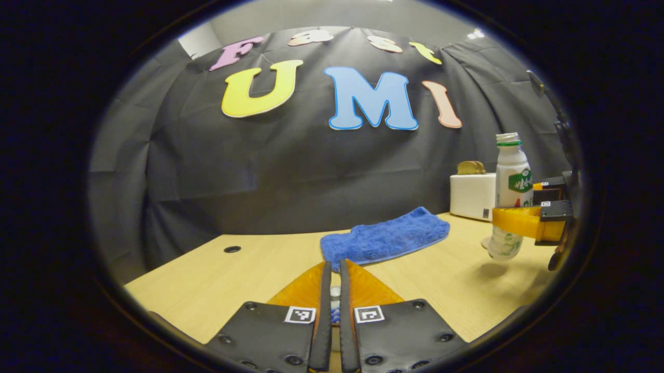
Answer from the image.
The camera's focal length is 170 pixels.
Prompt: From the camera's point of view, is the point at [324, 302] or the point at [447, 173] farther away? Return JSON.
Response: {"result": "point at [447, 173]"}

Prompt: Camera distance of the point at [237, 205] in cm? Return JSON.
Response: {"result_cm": 53.7}

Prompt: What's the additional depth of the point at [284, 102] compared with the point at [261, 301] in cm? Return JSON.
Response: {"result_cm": 30.4}

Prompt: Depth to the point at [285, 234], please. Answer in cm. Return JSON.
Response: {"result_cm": 56.9}

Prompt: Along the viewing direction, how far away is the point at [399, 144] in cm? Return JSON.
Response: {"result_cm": 55.4}

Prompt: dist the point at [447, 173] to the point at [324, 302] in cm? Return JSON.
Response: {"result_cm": 70.5}

